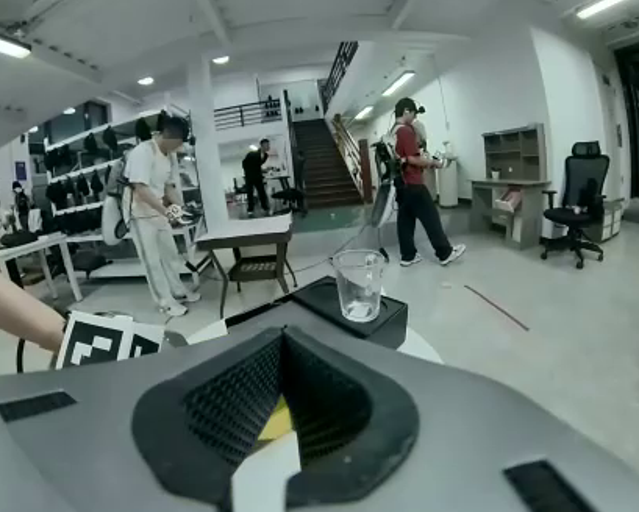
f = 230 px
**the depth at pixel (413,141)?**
186 centimeters

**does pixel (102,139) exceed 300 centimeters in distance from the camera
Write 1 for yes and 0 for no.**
0

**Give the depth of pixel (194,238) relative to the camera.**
225 centimeters

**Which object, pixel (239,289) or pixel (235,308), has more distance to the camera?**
pixel (239,289)

